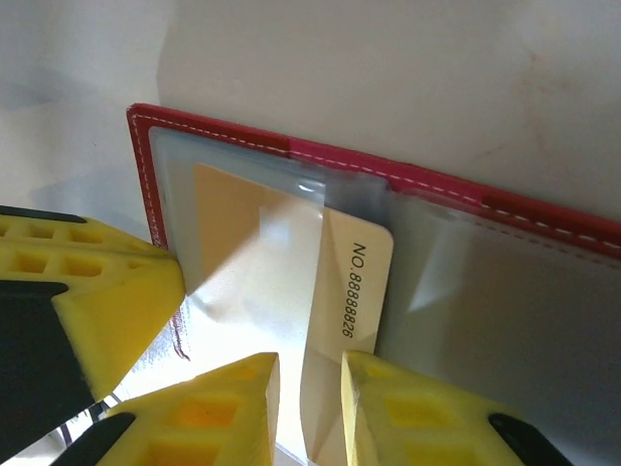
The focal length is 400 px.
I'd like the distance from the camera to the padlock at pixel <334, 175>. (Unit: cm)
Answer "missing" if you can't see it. missing
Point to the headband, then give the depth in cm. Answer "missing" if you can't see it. missing
Give a pixel on the card, and its distance along the optical axis in cm. Answer "missing" if you can't see it. <354, 280>, 8.5 cm
Range to the spot at pixel <246, 98> in cm? 9.4 cm
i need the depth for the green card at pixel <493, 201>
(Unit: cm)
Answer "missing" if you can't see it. missing
So how far away from us is the spot at pixel <268, 245> in this picture in cm? 9.5 cm
